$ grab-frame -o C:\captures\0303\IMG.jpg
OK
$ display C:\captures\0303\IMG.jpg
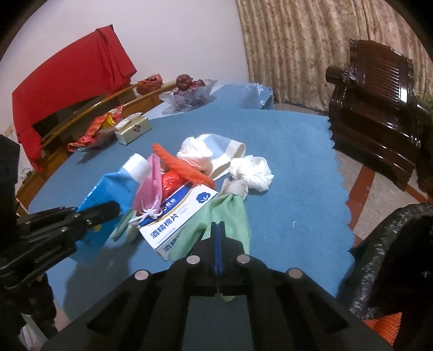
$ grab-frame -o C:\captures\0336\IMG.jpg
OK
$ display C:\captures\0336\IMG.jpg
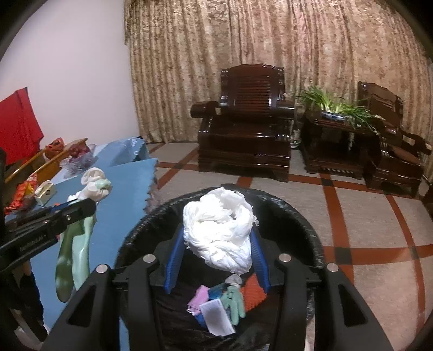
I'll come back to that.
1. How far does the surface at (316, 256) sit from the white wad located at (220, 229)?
Just about 0.191 metres.
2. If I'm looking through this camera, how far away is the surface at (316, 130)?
About 1.158 metres.
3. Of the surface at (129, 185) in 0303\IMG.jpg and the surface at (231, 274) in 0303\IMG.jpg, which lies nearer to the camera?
Should be the surface at (231, 274) in 0303\IMG.jpg.
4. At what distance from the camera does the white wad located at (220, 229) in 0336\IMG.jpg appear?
Maybe 0.107 metres.
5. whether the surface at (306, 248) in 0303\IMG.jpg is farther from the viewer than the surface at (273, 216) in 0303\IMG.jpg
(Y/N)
N
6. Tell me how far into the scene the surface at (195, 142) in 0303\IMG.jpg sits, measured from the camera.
I'd say 0.246 metres.
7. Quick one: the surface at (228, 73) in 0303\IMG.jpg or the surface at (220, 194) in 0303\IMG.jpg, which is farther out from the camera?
The surface at (228, 73) in 0303\IMG.jpg is further.
